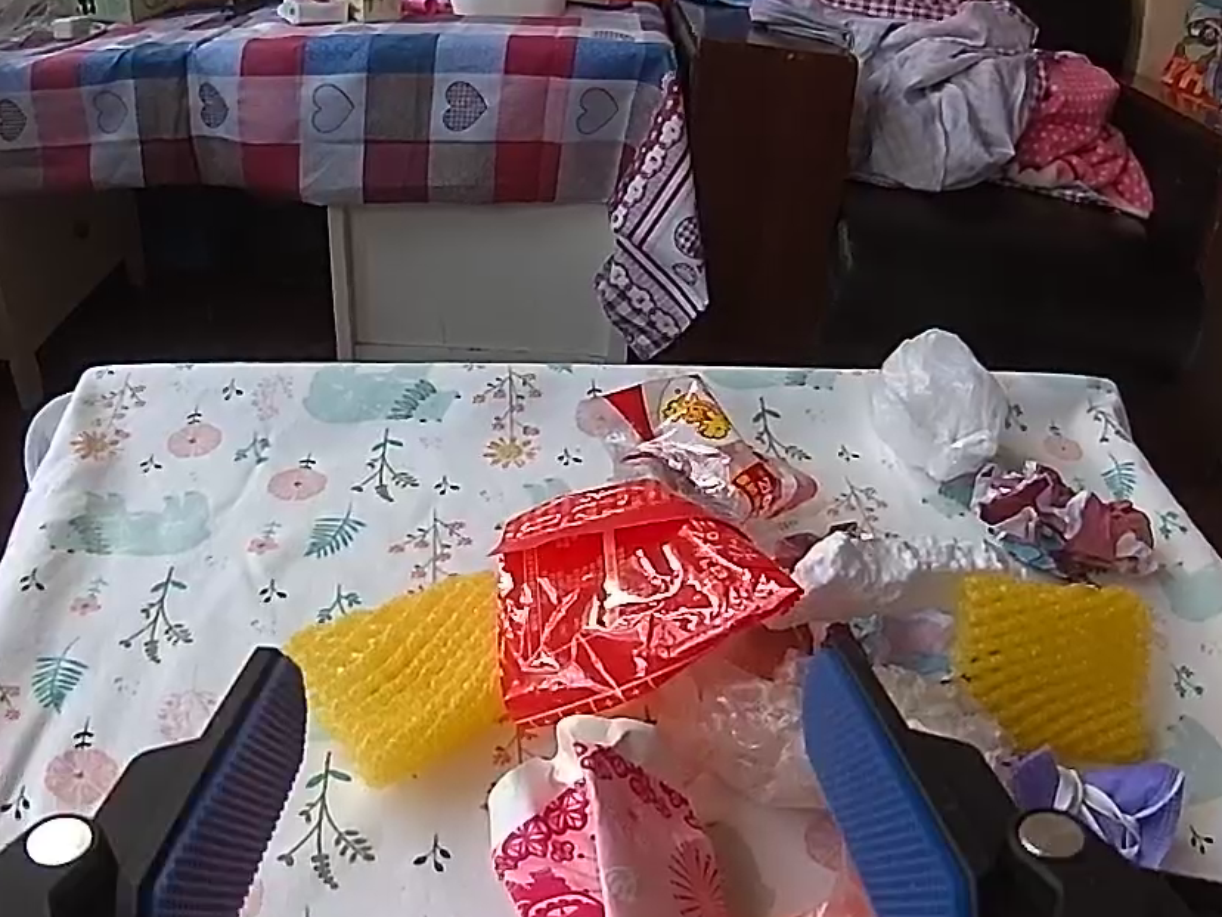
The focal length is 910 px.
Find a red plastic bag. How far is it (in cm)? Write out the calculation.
Position in the image: (620, 582)
Edge pixels: (498, 656), (723, 520)
Size in the image = √((723 - 498)² + (656 - 520)²) = 263 px
Real size ≈ 7.5 cm
Depth = focal length × real size / size in the image = 910 × 7.5 / 263 = 26.0 cm
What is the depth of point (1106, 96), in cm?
109.6
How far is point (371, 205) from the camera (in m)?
1.074
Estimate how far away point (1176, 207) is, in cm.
105.0
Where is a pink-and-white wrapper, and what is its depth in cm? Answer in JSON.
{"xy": [611, 874], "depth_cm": 18.2}
